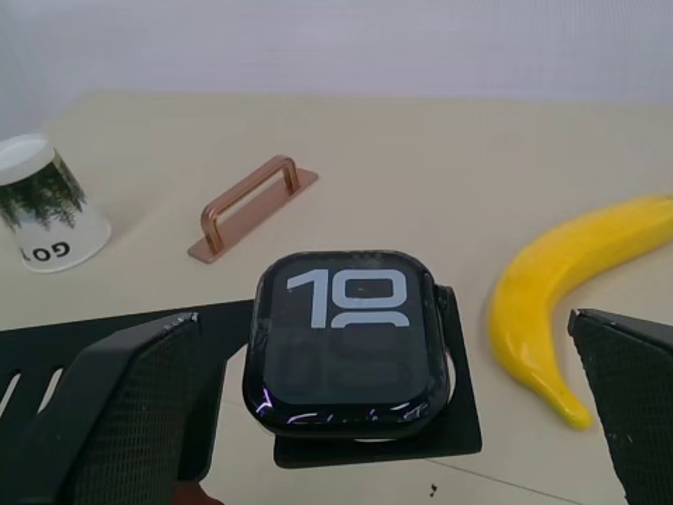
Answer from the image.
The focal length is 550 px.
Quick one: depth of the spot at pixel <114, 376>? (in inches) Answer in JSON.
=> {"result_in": 3}
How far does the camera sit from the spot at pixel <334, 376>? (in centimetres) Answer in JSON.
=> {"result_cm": 9}
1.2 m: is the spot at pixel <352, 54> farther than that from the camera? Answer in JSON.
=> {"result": false}
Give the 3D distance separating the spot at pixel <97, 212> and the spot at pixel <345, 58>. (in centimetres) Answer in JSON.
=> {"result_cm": 43}
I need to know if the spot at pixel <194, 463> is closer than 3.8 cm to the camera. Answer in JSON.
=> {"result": false}
